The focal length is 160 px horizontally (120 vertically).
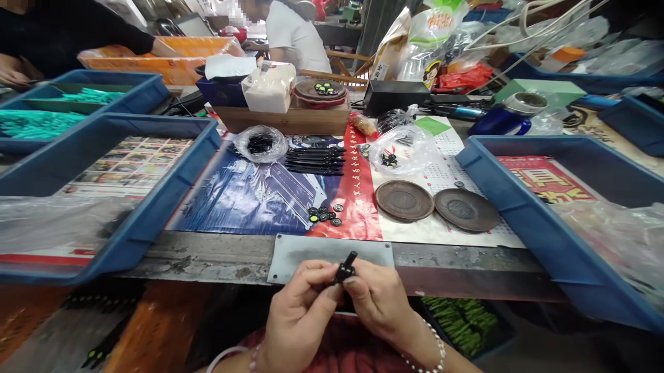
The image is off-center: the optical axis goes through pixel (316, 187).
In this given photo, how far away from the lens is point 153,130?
1.443 ft

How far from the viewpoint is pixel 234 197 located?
34.7 centimetres

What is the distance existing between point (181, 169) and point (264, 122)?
255 millimetres

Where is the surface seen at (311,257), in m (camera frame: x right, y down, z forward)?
(-0.009, 0.156, 0.273)

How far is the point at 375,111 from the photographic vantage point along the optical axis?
0.525m

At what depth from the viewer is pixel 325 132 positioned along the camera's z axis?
46.7cm

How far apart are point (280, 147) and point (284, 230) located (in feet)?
0.843

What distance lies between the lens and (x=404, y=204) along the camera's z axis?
340 mm

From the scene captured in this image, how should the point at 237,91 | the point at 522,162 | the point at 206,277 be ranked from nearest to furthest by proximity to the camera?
the point at 206,277, the point at 237,91, the point at 522,162

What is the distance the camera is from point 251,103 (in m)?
0.365

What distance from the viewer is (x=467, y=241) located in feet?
0.983

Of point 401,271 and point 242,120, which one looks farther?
point 242,120

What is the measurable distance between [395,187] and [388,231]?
12.8 centimetres

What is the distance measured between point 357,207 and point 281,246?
6.82 inches

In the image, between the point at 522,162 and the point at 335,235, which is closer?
the point at 335,235

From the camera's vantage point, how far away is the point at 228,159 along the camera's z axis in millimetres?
418

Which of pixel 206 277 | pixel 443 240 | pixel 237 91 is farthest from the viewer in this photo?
pixel 237 91

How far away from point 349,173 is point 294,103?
27.5 centimetres

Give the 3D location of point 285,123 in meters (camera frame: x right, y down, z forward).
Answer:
(-0.083, -0.224, 0.436)

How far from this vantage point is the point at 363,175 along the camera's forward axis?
0.393 m

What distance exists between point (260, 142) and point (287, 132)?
9.2 cm

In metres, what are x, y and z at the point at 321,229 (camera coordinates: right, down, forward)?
(0.008, 0.107, 0.306)
